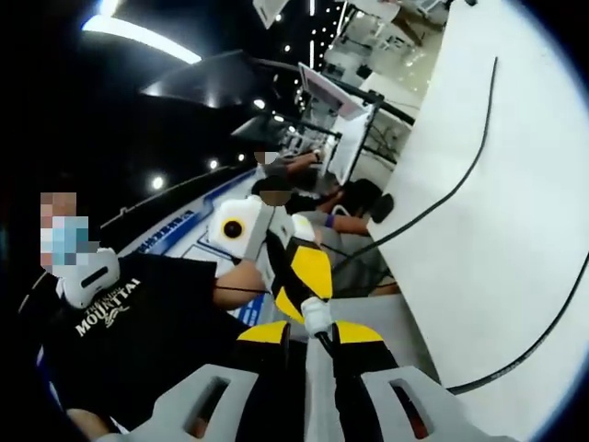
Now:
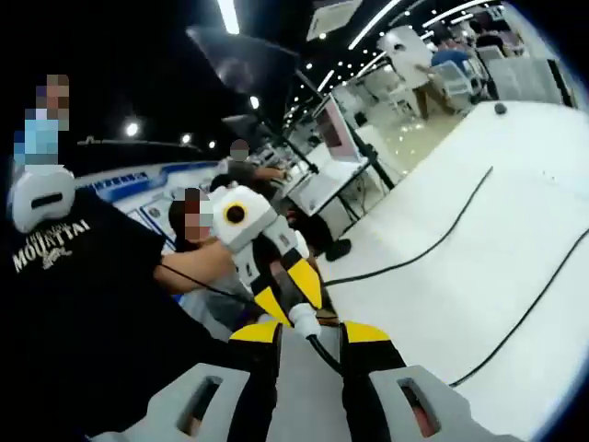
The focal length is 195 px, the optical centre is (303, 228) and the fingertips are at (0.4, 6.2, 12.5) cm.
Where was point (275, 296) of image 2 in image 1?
[288, 294]
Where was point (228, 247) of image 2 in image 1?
[245, 258]
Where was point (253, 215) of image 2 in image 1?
[250, 222]
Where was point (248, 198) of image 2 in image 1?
[237, 209]
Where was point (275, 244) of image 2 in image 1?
[280, 238]
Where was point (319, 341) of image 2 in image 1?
[328, 337]
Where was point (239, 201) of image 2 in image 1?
[230, 216]
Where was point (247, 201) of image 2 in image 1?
[237, 212]
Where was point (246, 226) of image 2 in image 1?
[249, 233]
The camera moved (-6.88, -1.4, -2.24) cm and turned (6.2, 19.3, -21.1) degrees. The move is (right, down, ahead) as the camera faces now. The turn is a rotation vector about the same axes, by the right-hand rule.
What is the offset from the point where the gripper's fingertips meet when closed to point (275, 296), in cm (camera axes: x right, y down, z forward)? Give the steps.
Match in image 1: (288, 294)
Lens distortion: small
With the camera's turn undone = (288, 294) rotated by (-6.2, -19.3, 21.1) degrees = (184, 302)
Parallax in x = 184 − 275 = -91 px
Pixels from centre = 184 − 303 = -119 px
Depth = (focal length × move right − pixels from centre × move ahead) / parallax = (195 × (-6.88) − (-119) × (-2.24)) / (-91) = (-1341.6 − 266.56) / (-91) = -1608.16 / (-91) = 17.7 cm
Right of the camera ≈ -2.6 cm
Down from the camera ≈ 6.4 cm
Offset = (right, down, depth) − fingertips = (-2.6, 6.4, 17.7) − (0.4, 6.2, 12.5) = (-3.0, 0.2, 5.2) cm
Is that point where the fingertips would close? no
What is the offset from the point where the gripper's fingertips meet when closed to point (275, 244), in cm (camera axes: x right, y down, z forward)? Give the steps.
Match in image 1: (280, 238)
Lens distortion: small
With the camera's turn undone = (280, 238) rotated by (-6.2, -19.3, 21.1) degrees = (202, 238)
Parallax in x = 202 − 275 = -73 px
Pixels from centre = 202 − 303 = -101 px
Depth = (focal length × move right − pixels from centre × move ahead) / parallax = (195 × (-6.88) − (-101) × (-2.24)) / (-73) = (-1341.6 − 226.24) / (-73) = -1567.84 / (-73) = 21.5 cm
Right of the camera = (x − centre x) × depth / focal length = (275 − 303) × 21.5 / 195 = -3.1 cm
Down from the camera = (y − centre y) × depth / focal length = (244 − 228) × 21.5 / 195 = 1.8 cm
Offset = (right, down, depth) − fingertips = (-3.1, 1.8, 21.5) − (0.4, 6.2, 12.5) = (-3.5, -4.4, 9.0) cm
Is that point where the fingertips would close? no
